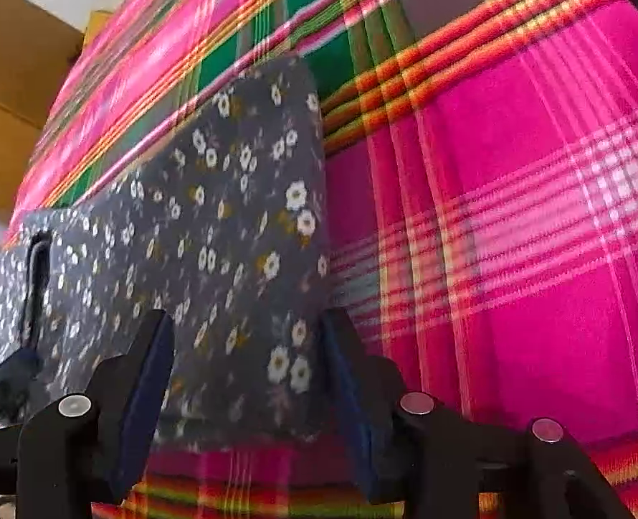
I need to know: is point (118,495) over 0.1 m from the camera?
Nope.

